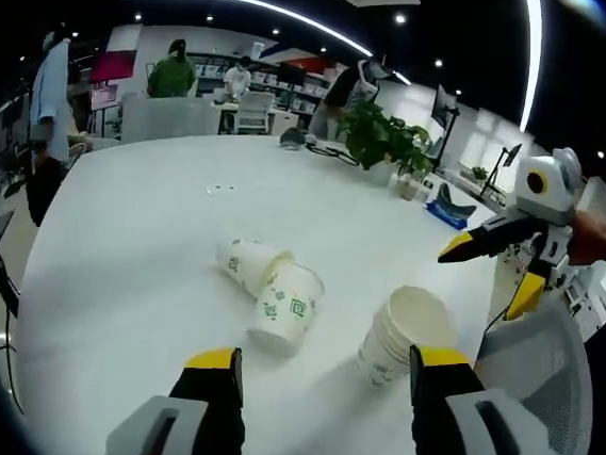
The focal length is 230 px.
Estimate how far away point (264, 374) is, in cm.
19.8
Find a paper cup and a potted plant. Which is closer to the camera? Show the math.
Paper cup: at (289, 303), depth ≈ 21.5 cm
Potted plant: at (380, 142), depth ≈ 71.0 cm
Depths: 21.5 < 71.0
Closer: paper cup
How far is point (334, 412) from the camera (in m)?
0.18
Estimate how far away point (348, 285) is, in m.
0.35
